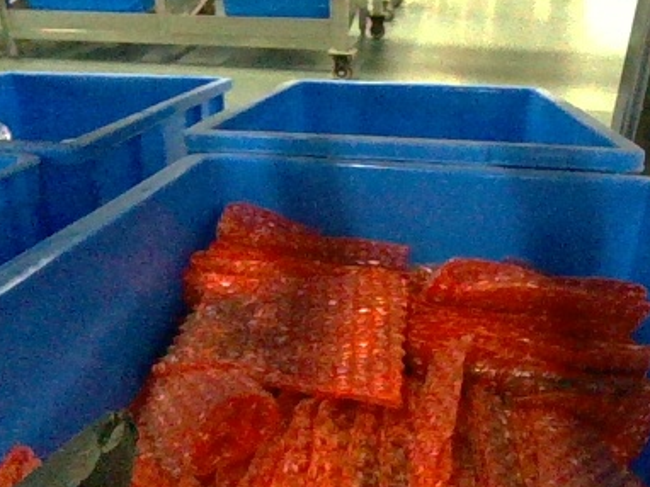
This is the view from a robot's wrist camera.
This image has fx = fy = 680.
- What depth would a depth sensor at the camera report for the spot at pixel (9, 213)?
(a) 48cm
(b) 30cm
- (a)
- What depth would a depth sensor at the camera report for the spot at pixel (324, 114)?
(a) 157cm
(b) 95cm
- (b)
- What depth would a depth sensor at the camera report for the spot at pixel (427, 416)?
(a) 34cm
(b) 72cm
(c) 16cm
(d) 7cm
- (a)
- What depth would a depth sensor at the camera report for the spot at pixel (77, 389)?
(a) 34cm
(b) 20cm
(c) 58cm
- (a)
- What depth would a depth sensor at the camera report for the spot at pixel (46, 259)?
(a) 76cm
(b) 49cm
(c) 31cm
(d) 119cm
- (c)
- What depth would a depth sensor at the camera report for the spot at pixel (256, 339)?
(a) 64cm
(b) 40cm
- (b)
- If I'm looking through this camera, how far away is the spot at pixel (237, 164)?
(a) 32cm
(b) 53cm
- (b)
